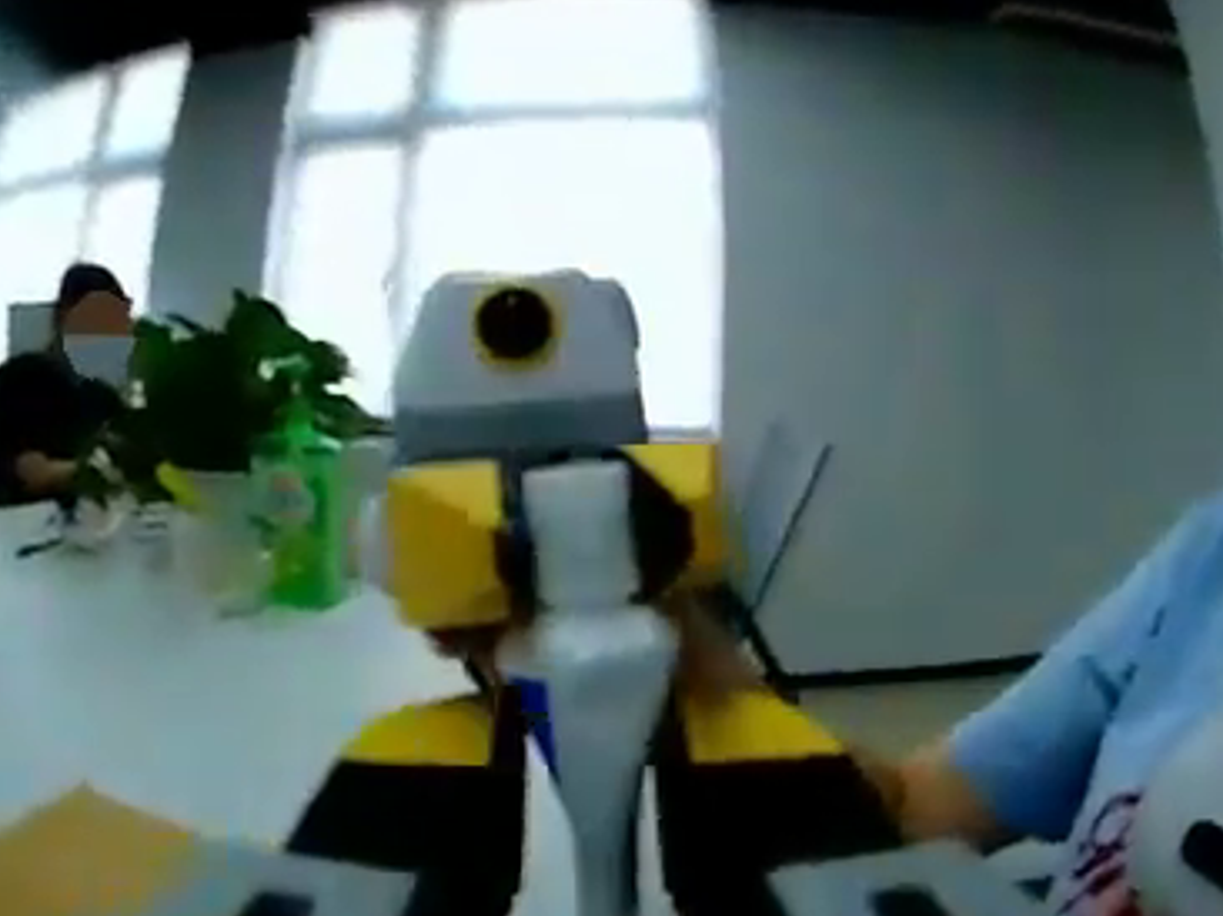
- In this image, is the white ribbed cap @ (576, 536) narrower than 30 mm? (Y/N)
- Y
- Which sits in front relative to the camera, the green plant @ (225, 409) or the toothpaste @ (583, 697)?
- The toothpaste
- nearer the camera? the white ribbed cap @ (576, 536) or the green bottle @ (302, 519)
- The white ribbed cap
